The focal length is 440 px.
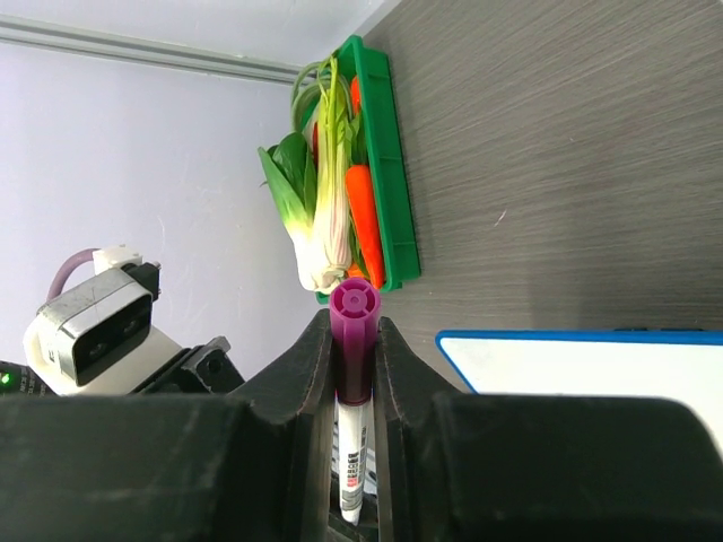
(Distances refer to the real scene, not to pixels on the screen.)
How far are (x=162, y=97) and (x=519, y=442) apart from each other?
877 millimetres

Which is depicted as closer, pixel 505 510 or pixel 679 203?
pixel 505 510

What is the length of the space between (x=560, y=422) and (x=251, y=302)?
0.849m

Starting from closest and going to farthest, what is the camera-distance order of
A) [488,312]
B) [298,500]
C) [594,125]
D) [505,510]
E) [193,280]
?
[505,510] < [298,500] < [594,125] < [488,312] < [193,280]

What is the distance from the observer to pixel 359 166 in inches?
23.73

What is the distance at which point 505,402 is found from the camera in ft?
0.114

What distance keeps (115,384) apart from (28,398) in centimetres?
20.8

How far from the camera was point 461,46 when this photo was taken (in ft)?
1.721

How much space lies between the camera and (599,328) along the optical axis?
0.407 metres

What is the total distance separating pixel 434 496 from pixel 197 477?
0.026 meters

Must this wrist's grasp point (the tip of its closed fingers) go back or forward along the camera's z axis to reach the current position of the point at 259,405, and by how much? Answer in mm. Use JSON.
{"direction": "back", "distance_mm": 77}

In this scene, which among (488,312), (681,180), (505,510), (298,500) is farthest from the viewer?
(488,312)

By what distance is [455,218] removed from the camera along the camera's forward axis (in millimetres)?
558

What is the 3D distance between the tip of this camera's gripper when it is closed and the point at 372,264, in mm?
442

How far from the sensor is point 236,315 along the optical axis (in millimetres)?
836

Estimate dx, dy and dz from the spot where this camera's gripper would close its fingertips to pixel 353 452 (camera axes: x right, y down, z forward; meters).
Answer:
(-0.001, 0.046, 0.005)

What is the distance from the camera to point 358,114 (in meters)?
0.618

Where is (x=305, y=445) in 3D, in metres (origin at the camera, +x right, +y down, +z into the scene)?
(-0.008, 0.024, 0.061)

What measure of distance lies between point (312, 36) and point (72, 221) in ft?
1.662

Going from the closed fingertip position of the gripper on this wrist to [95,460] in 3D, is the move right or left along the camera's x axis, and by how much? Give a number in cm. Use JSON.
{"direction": "left", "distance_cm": 1.7}

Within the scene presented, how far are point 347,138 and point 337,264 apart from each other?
18.2 centimetres

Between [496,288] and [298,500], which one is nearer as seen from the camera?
[298,500]

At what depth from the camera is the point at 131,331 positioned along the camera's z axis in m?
0.216

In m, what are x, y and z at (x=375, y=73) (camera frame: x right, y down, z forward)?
(0.018, -0.278, 0.622)

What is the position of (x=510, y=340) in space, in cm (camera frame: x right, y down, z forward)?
(10.5, 5.0, 31.6)

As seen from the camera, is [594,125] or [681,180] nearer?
[681,180]

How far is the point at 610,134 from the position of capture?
1.259 feet
